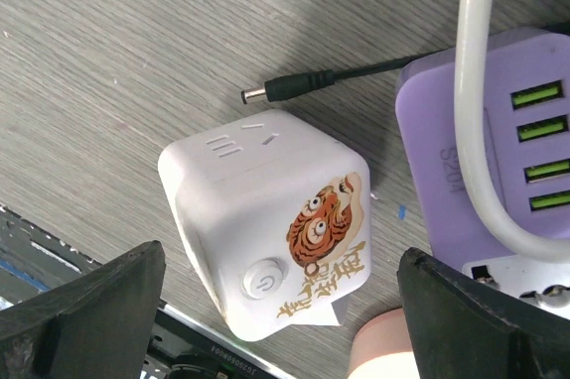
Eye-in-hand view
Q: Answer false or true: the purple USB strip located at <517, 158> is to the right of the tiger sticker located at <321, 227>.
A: true
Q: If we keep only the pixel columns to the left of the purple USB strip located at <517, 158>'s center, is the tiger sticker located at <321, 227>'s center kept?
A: yes
